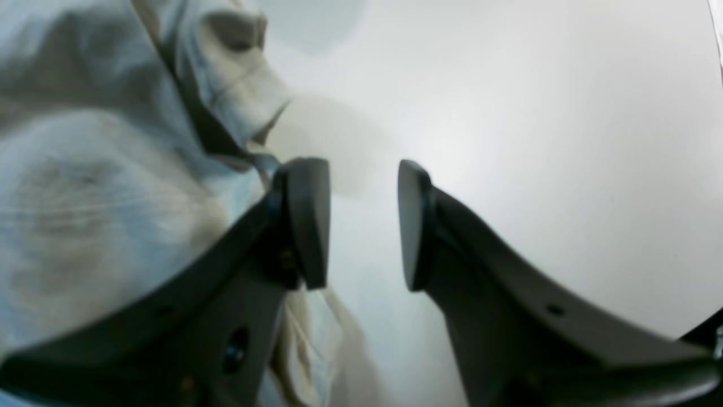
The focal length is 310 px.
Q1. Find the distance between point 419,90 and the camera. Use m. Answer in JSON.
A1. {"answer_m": 0.222}

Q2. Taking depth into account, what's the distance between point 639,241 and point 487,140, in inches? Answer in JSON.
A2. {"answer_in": 6.2}

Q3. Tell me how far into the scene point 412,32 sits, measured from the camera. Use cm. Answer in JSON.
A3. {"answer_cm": 22.7}

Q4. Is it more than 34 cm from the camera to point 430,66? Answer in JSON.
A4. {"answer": false}

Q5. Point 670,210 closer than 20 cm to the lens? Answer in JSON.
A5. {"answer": false}

